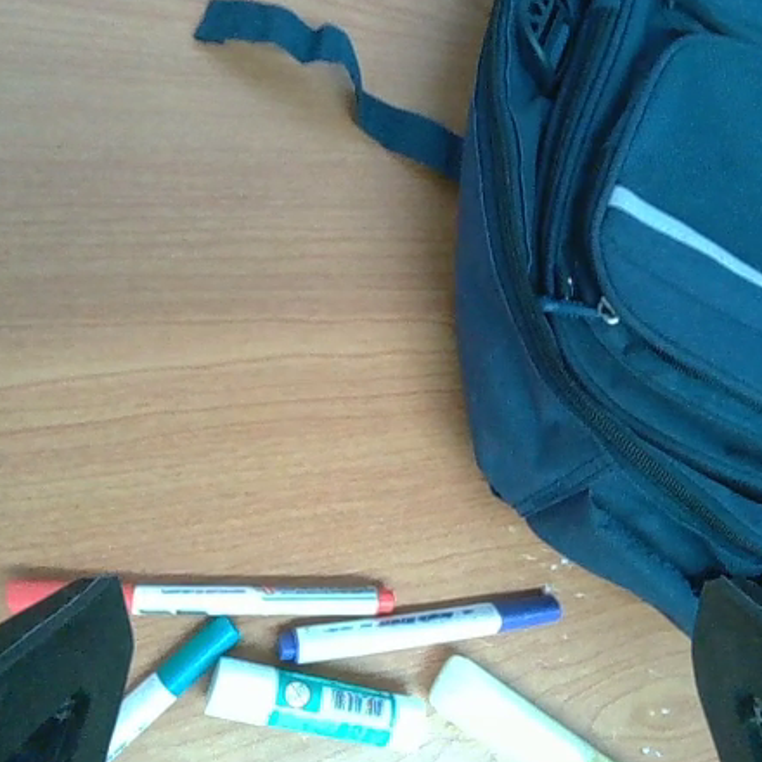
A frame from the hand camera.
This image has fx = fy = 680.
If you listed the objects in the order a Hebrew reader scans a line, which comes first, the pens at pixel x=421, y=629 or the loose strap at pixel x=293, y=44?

the pens

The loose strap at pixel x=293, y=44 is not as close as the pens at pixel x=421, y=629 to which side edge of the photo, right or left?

right

